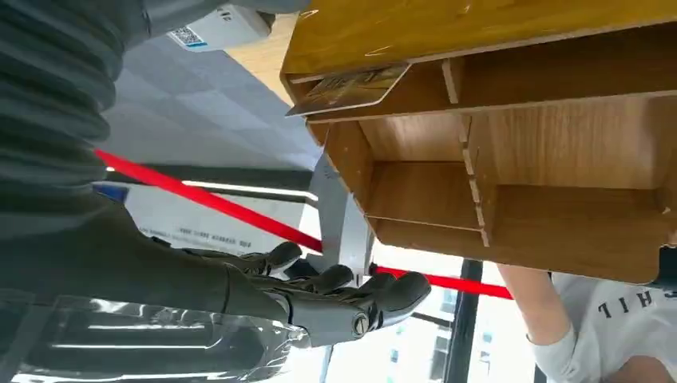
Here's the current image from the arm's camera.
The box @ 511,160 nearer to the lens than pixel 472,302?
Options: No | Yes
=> Yes
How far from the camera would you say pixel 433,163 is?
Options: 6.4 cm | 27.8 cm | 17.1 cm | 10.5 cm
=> 27.8 cm
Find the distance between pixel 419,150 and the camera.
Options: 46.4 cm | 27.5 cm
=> 27.5 cm
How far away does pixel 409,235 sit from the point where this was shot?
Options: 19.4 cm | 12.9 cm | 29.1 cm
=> 29.1 cm
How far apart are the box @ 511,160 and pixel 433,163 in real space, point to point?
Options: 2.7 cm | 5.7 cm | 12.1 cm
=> 5.7 cm
